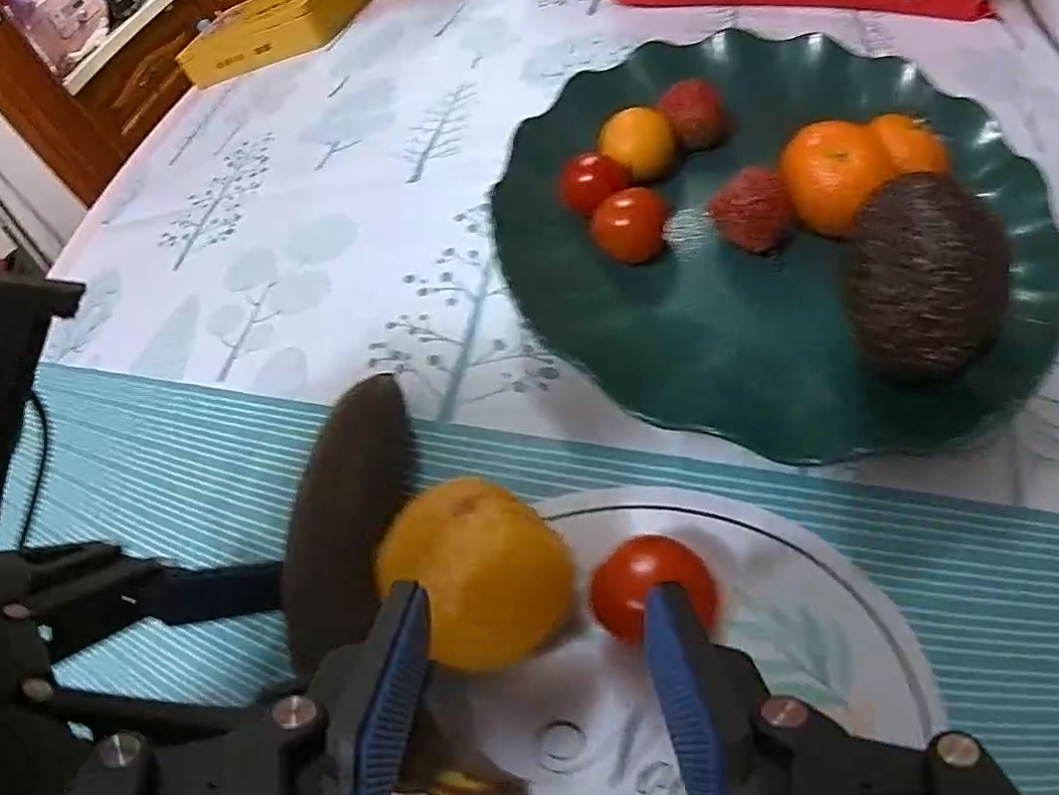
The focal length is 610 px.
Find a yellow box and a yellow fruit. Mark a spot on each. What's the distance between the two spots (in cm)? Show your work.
Yellow box: pixel (276, 22), depth ≈ 40.8 cm
Yellow fruit: pixel (480, 584), depth ≈ 14.4 cm
Offset in the image plane ≈ 45.5 cm
Depth offset = 40.8 - 14.4 = 26.4 cm
Total distance = √(offset in the image plane² + depth offset²) = √(45.5² + 26.4²) = 52.6 cm
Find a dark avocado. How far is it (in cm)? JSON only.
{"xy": [928, 281], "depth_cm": 14.5}
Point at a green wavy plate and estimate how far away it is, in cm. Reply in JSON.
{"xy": [734, 370], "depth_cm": 19.6}
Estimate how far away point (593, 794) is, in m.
0.16
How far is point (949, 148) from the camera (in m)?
0.21
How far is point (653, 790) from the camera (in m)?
0.15
